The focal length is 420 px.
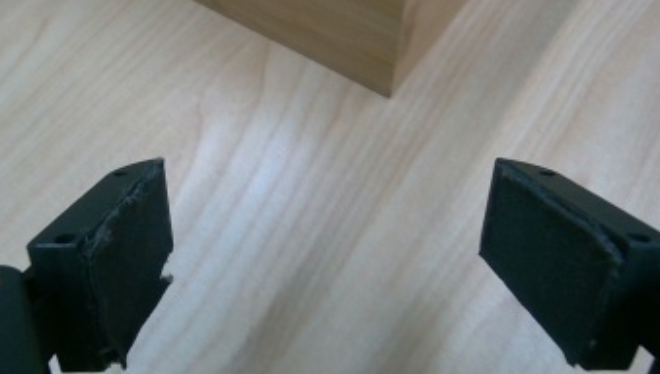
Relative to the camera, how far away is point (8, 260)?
0.14 m

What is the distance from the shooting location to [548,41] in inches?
6.80

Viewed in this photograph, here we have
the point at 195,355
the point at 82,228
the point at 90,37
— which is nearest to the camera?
the point at 82,228

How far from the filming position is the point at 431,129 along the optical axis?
0.16m

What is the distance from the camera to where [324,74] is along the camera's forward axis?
169 mm

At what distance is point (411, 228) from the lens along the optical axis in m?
0.14

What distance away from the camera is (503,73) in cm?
16.6

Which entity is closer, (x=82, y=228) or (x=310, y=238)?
(x=82, y=228)

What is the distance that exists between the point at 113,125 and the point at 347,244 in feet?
0.34

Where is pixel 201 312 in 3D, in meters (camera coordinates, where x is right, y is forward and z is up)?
(-0.040, 0.129, -0.039)

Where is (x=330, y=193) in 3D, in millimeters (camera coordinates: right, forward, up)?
(0, 146, -2)

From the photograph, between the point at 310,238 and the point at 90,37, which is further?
the point at 90,37

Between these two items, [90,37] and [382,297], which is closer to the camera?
[382,297]

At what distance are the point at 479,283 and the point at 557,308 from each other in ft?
0.21

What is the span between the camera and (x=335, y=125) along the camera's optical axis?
158 millimetres

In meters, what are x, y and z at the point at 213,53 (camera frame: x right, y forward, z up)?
(-0.050, 0.176, 0.056)

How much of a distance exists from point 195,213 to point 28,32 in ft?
0.43

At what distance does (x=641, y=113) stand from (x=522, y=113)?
0.131 feet

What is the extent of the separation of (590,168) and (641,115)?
0.03m

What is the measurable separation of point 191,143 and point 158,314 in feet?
0.21

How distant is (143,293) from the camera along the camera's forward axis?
77mm

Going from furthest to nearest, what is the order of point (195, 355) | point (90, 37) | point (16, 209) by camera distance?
point (90, 37) > point (16, 209) > point (195, 355)

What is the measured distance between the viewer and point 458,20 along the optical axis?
0.18 meters
